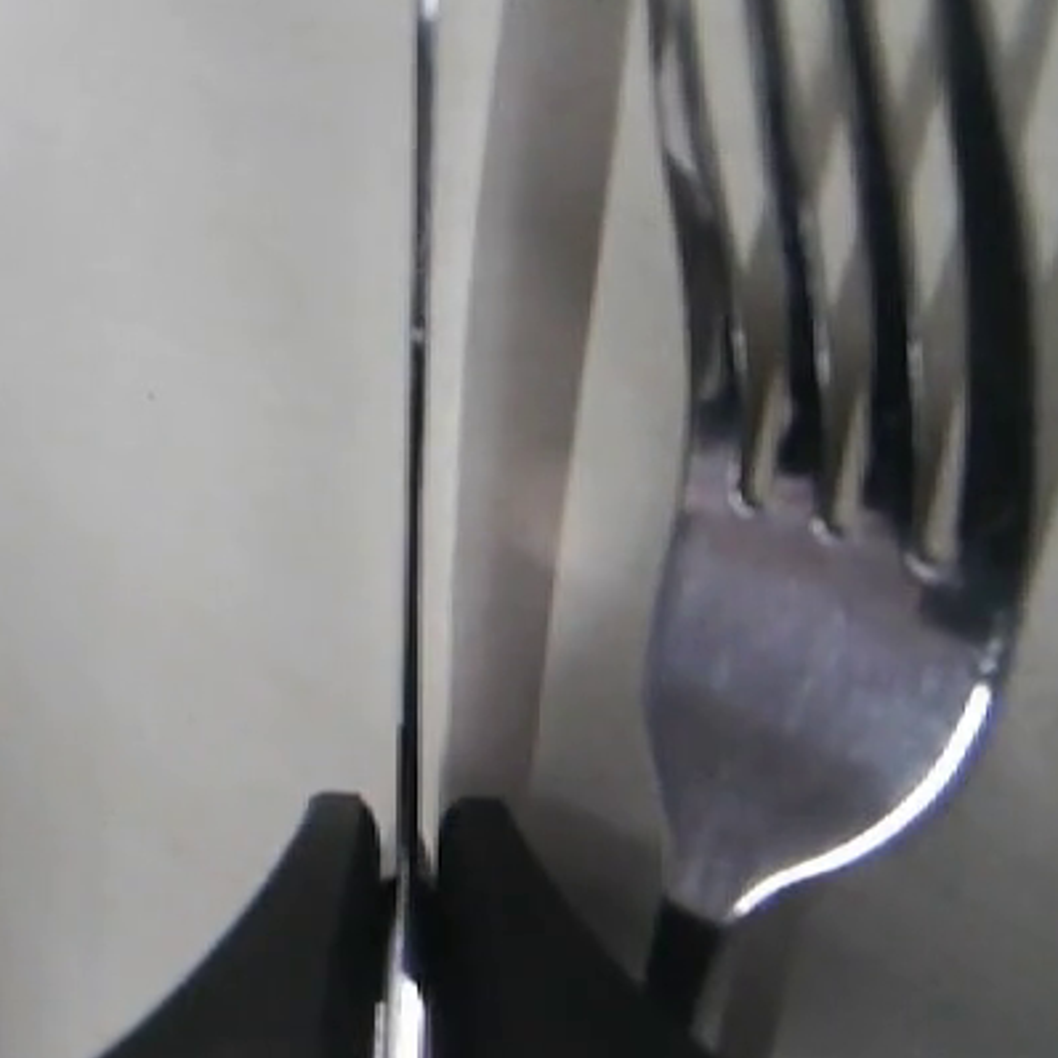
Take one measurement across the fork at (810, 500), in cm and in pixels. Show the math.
True span ~ 2.5 cm
Edge pixels: (680, 499), (1031, 502)
Span in pixels = sqrt((1031 - 680)**2 + (502 - 499)**2) = 351 px
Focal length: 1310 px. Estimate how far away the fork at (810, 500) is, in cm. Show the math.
Depth = focal length * true span / span in pixels = 1310 * 2.5 / 351 = 9.3 cm
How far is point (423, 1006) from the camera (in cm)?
10.6
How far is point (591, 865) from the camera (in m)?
0.117
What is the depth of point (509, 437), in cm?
11.3
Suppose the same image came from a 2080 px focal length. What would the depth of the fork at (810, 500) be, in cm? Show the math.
Depth = focal length * true span / span in pixels = 2080 * 2.5 / 351 = 14.8 cm
